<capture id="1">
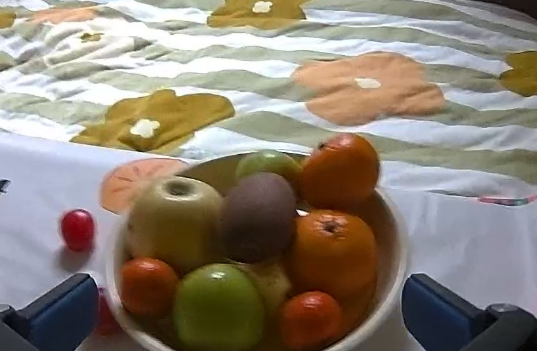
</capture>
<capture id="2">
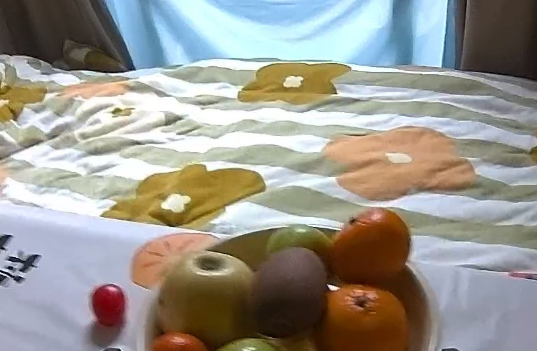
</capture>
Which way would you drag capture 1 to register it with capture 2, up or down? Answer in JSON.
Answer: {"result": "down"}
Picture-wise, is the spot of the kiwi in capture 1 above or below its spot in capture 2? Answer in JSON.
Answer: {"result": "above"}
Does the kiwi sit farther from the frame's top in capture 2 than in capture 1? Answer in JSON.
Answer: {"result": "yes"}
